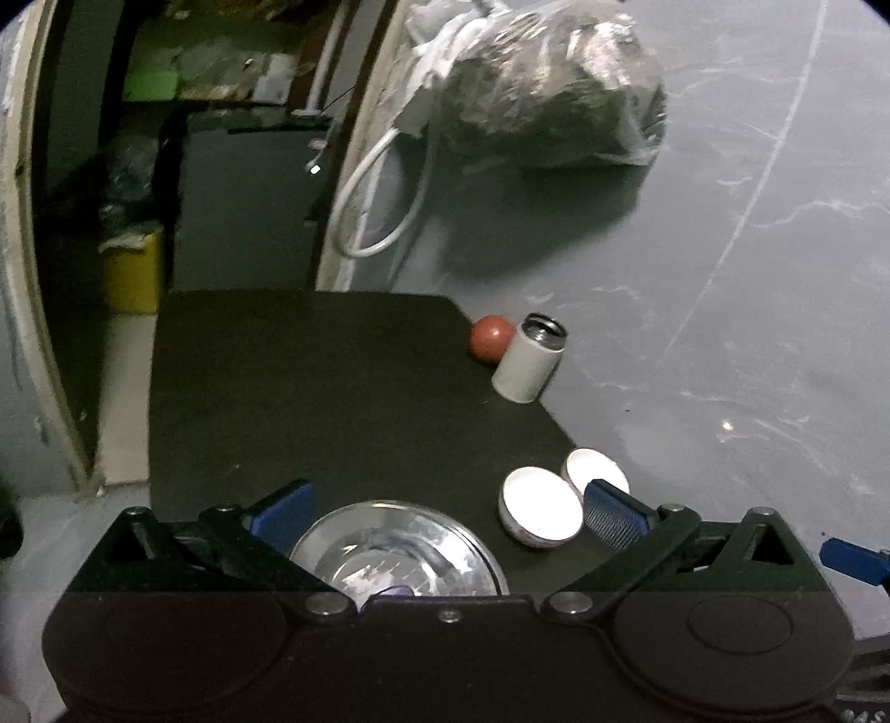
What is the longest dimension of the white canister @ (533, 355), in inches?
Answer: Best guess, 4.8 inches.
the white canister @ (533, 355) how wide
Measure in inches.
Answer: About 2.6 inches, judging by the image.
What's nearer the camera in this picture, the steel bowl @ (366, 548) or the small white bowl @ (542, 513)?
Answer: The steel bowl is nearer.
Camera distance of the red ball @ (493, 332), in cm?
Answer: It's about 56.6 centimeters away.
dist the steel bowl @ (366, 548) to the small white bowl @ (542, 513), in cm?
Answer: Just about 16.5 centimeters.
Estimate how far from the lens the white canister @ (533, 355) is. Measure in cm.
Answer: Roughly 51.2 centimeters from the viewpoint.
